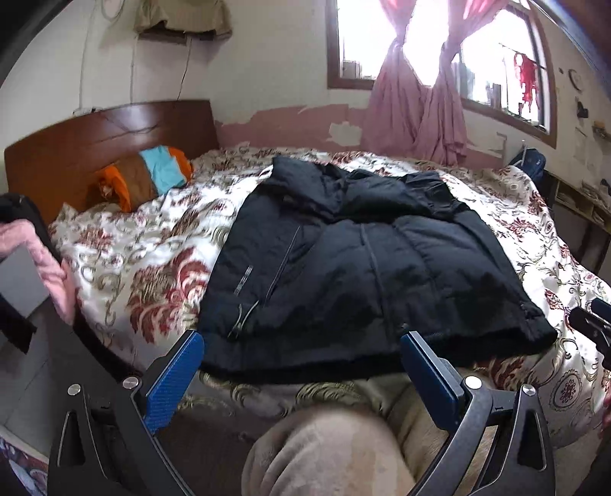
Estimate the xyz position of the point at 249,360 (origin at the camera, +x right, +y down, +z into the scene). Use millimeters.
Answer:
(-52, 94, 217)

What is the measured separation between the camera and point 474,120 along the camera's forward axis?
38.78 inches

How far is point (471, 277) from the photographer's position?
0.653 feet

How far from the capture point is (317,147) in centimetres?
147.2

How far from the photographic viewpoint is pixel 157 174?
862mm

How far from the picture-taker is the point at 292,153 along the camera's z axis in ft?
4.036

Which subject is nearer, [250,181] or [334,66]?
[250,181]

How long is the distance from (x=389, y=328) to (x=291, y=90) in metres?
1.678

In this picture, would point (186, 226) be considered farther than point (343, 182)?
No

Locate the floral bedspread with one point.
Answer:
[152, 252]

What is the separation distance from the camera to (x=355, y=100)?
123.0cm

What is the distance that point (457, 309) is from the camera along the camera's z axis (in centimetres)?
18.2

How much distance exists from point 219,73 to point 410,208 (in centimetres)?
183.5

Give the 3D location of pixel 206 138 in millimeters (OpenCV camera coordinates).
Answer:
(-674, -898, 1403)

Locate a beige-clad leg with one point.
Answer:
(328,454)

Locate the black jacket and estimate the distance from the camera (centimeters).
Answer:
(366, 267), 25.2 centimeters

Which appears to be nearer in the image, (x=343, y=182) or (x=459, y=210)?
(x=459, y=210)

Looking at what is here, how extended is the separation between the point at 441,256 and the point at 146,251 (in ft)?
1.697

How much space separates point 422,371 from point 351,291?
0.489ft

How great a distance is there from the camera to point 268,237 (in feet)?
1.232
